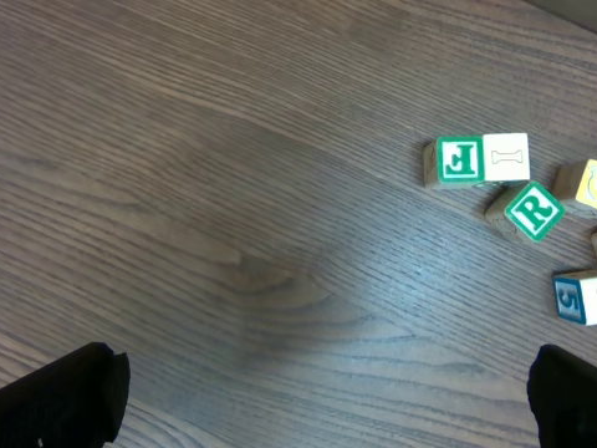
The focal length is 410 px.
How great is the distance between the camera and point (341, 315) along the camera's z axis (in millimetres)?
280

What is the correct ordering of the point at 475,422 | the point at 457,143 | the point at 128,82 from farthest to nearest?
the point at 128,82 > the point at 475,422 > the point at 457,143

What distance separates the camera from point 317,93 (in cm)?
28.9

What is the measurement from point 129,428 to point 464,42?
36.1cm

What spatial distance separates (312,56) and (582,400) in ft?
0.891

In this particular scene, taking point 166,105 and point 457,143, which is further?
point 166,105

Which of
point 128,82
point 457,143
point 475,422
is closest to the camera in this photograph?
point 457,143

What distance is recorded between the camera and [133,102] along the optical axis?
0.293 meters

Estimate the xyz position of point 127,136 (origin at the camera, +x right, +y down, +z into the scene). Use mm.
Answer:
(-122, -63, 292)

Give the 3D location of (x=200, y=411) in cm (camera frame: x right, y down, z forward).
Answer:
(-6.7, 12.9, 28.0)

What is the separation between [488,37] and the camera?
0.288 meters

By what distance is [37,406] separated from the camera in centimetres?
7.5

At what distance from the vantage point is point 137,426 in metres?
0.281

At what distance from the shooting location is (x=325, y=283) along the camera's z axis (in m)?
0.282

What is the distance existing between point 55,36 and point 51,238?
146 millimetres

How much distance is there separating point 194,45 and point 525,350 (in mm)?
319

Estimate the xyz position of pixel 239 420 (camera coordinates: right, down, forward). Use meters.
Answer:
(-0.040, 0.135, 0.279)

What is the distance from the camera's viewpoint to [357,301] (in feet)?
0.919

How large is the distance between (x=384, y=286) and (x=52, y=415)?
0.749ft

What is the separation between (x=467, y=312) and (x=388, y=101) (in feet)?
0.522

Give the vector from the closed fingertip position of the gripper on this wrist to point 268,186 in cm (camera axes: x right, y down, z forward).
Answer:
(-2.4, -6.1, 19.1)

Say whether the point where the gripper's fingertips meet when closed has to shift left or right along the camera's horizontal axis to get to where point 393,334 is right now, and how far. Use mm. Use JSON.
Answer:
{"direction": "right", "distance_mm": 64}

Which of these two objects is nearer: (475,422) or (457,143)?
(457,143)

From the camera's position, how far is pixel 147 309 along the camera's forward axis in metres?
0.285

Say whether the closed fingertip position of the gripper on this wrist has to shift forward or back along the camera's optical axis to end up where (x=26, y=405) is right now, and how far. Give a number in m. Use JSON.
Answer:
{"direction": "back", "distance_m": 0.022}

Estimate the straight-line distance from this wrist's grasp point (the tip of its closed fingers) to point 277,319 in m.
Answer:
0.190
